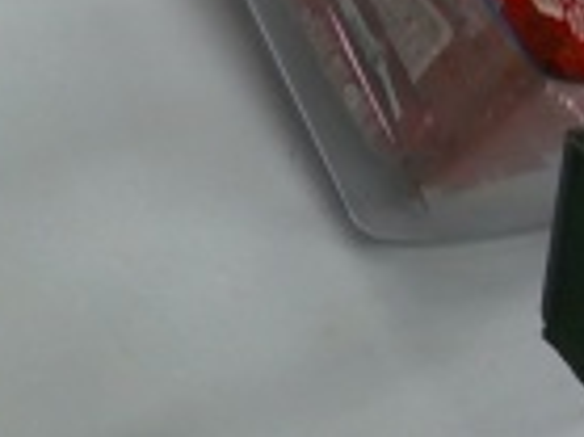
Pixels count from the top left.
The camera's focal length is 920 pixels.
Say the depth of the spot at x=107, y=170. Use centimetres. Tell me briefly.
The depth is 16.7 centimeters.

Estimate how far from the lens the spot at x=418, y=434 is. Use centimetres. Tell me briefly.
Approximately 15.4 centimeters.

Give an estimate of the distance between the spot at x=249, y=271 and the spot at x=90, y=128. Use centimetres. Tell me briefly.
Best guess: 4.2 centimeters.

